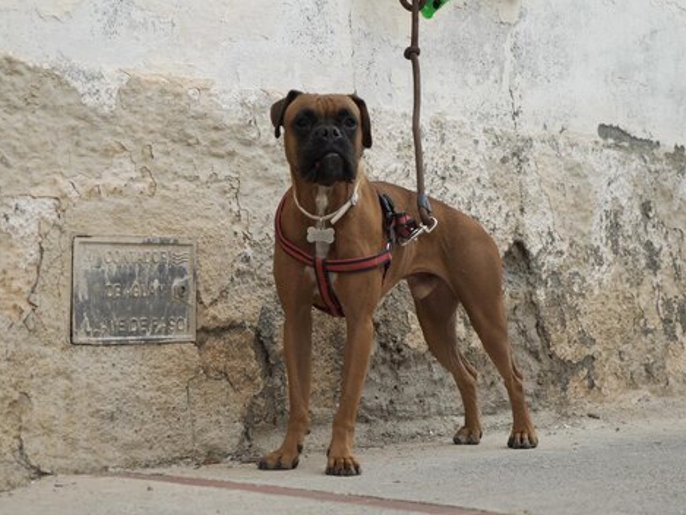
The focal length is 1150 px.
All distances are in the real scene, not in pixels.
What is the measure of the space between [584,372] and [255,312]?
2.17 m

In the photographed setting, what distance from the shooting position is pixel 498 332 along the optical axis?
17.6 feet

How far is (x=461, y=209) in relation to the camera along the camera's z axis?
5.87m

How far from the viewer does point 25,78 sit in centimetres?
445

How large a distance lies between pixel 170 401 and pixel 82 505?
102 centimetres

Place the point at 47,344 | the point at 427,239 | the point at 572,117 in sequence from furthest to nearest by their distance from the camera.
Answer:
the point at 572,117
the point at 427,239
the point at 47,344

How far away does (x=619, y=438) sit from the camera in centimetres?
558

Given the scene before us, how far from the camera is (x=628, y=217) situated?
664 centimetres

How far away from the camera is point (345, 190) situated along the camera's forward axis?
467cm

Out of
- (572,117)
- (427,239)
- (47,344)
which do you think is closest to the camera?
(47,344)

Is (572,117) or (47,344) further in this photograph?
(572,117)

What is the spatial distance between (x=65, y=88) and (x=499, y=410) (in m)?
2.82

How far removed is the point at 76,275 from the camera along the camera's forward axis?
14.9 ft

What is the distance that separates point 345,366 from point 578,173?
2320 millimetres

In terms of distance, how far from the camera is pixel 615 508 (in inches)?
143

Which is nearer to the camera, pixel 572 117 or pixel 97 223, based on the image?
pixel 97 223

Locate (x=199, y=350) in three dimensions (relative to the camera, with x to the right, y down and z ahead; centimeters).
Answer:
(-61, 39, 487)

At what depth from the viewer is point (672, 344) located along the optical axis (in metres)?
6.79

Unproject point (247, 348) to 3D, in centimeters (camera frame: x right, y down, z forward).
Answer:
(-41, 40, 503)

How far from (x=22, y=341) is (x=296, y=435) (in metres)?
1.15

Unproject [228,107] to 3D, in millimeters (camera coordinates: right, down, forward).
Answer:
(-500, -657, 5059)

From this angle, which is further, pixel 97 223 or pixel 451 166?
pixel 451 166

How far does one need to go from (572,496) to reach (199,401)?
1689 millimetres
